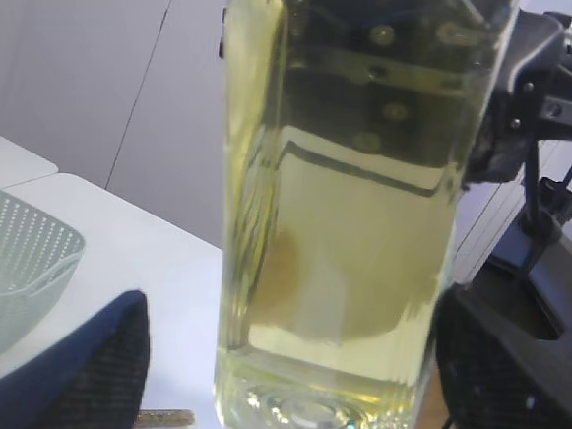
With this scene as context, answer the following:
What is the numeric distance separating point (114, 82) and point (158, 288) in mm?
772

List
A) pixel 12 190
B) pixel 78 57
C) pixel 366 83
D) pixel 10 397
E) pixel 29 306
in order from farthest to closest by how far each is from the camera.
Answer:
pixel 78 57, pixel 12 190, pixel 29 306, pixel 366 83, pixel 10 397

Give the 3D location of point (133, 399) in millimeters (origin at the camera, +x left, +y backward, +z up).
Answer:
(34, -110, -41)

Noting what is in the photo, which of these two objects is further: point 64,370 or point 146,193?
point 146,193

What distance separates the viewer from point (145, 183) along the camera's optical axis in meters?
1.284

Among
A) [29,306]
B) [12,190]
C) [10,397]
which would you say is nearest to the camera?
[10,397]

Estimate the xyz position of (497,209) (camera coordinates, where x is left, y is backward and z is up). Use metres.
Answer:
(-1.059, -2.444, 0.028)

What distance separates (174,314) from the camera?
60.4cm

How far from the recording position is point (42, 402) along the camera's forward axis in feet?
0.242

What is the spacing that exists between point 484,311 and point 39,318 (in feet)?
1.555

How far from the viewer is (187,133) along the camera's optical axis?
1.204 meters

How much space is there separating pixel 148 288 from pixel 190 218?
636 mm

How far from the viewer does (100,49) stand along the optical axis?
1203 millimetres

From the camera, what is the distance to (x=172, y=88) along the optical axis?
1184mm

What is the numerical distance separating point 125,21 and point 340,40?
1.224 meters

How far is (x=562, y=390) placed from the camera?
0.251 feet

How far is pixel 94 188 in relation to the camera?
80.7 centimetres

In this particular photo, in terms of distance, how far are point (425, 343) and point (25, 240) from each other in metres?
0.503

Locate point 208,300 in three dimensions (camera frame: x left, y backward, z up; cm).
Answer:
(10.5, -66.0, -11.6)

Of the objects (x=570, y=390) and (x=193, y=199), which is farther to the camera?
(x=193, y=199)

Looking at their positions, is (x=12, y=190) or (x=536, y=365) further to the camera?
(x=12, y=190)

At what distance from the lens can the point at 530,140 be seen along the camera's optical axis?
7.30 inches

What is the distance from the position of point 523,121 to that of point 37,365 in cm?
17.3
